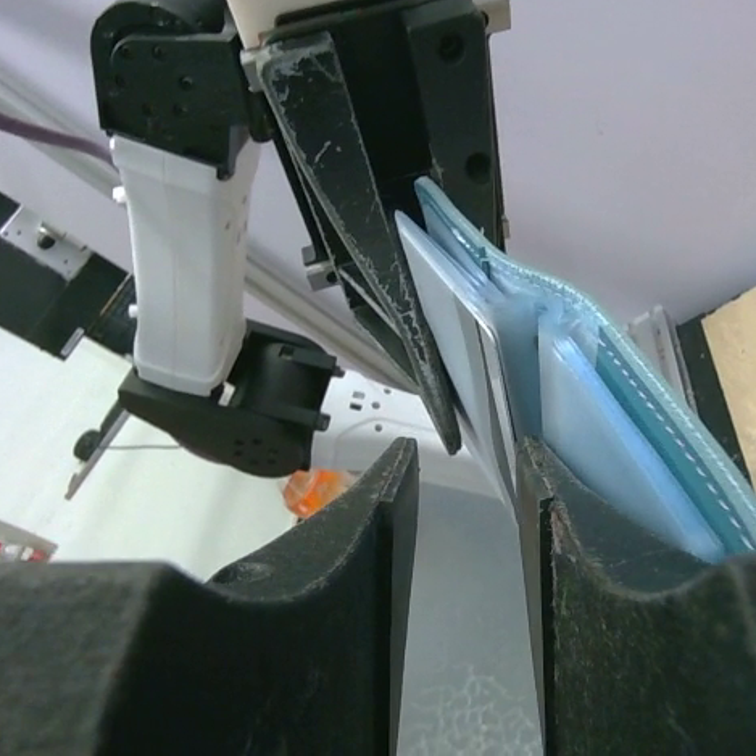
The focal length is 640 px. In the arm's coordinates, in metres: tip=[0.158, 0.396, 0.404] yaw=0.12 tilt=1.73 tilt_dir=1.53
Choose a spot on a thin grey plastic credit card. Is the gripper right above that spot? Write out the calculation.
Thin grey plastic credit card: pixel (463, 345)
Spot straight below the gripper: right of the image
Offset right in the image ≈ 0.013 m, after correcting for the viewing angle (in raw pixels, the point is left of the landing spot)
Offset up in the image ≈ 0.014 m
Image right, in the arm's axes = (cos(yaw), sin(yaw)) = (cos(0.12), sin(0.12)) = (0.993, 0.120)
Image up, in the arm's axes = (-sin(yaw), cos(yaw)) = (-0.120, 0.993)
Move = offset right × image right + offset up × image up = 0.013 × (0.993, 0.120) + 0.014 × (-0.120, 0.993) = (0.011, 0.015) m
New position = tip + move = (0.158, 0.396) + (0.011, 0.015) = (0.169, 0.411) m
Distance to move = √(0.011² + 0.015²) = 0.019 m
Lined up (within 0.02 m)? 0.019 < 0.02, so yes
